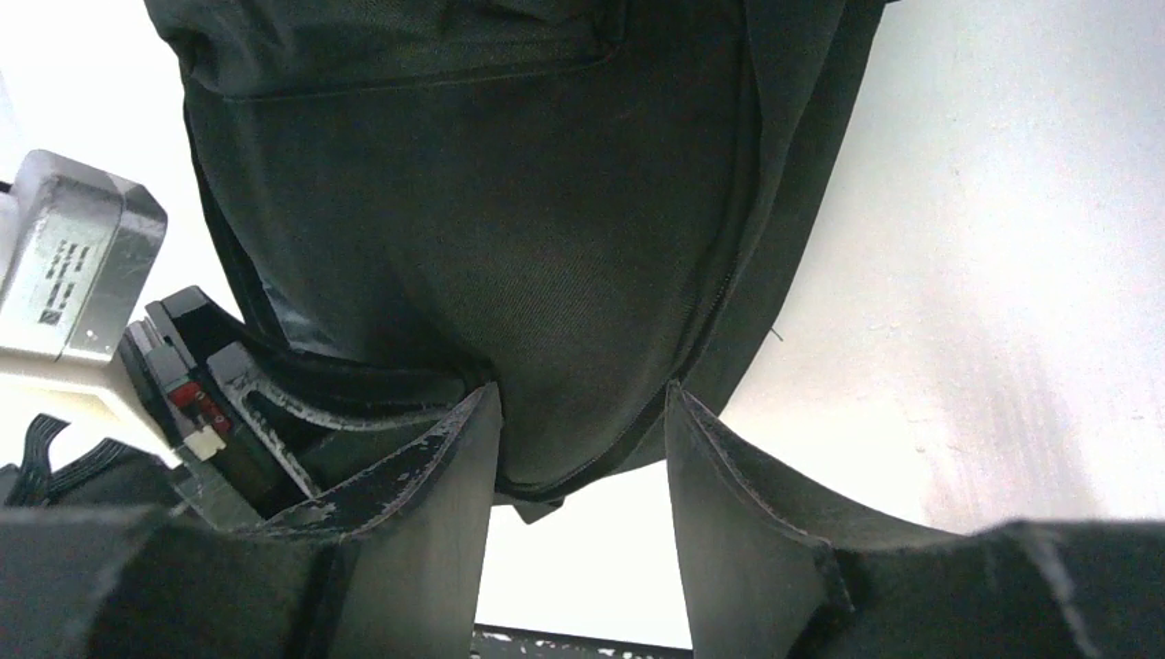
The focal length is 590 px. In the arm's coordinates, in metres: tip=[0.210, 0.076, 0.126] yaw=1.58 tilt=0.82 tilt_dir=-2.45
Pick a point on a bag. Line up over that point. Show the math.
Bag: pixel (511, 177)
Where the gripper would land: (680, 339)
Offset right in the image: about -0.058 m
Offset up in the image: about 0.052 m
Image right, in the arm's axes = (cos(yaw), sin(yaw)) = (cos(1.58), sin(1.58)) = (-0.009, 1.000)
Image up, in the arm's axes = (-sin(yaw), cos(yaw)) = (-1.000, -0.009)
Move = offset right * image right + offset up * image up = -0.058 * (-0.009, 1.000) + 0.052 * (-1.000, -0.009) = (-0.051, -0.058) m
New position = tip + move = (0.210, 0.076) + (-0.051, -0.058) = (0.159, 0.018) m
Length of the move = sqrt((-0.051)^2 + (-0.058)^2) = 0.077 m
Lined up to begin with (within 0.02 m)? 0.077 >= 0.02, so no
